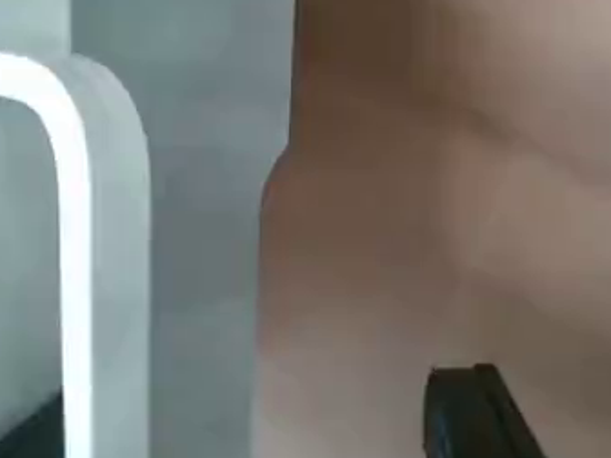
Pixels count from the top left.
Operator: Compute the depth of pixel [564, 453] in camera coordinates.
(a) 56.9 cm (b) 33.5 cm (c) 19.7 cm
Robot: (b)
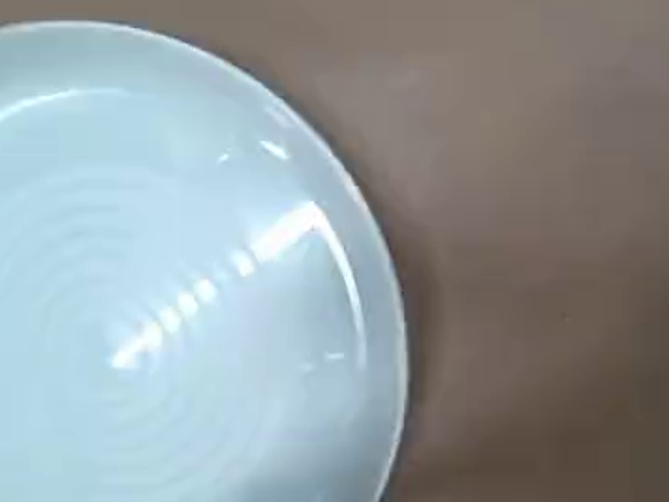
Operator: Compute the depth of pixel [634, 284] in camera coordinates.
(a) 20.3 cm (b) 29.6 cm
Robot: (a)
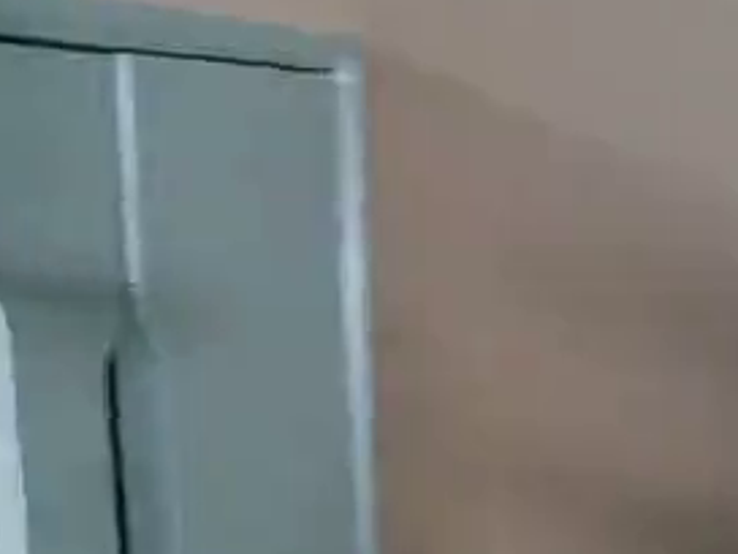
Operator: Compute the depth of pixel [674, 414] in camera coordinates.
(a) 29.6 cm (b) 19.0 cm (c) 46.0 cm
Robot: (c)
